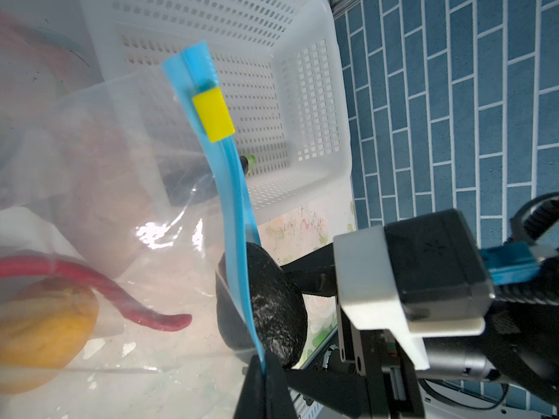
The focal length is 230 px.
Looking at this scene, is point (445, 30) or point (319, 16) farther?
point (445, 30)

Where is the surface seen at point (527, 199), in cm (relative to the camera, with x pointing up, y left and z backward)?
(1.6, -49.7, -51.7)

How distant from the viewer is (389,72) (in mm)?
625

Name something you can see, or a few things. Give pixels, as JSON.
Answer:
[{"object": "light blue zipper", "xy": [233, 189]}]

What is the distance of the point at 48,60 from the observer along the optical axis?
0.215 metres

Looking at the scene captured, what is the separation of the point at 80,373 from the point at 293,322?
0.754 ft

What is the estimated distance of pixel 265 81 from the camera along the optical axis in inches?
16.82

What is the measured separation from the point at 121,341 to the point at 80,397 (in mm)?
58

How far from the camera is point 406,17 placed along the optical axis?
0.584 metres

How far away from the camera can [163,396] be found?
0.266 meters

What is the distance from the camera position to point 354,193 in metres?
0.747

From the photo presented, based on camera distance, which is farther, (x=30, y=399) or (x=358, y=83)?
(x=358, y=83)

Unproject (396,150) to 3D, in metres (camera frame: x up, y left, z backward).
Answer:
(0.140, -0.302, -0.650)

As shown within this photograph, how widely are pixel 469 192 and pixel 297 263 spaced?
0.587 metres

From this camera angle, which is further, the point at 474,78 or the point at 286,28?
the point at 474,78

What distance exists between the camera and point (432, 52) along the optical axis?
0.567m

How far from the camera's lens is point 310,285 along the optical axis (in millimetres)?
161

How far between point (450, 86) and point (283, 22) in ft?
1.306
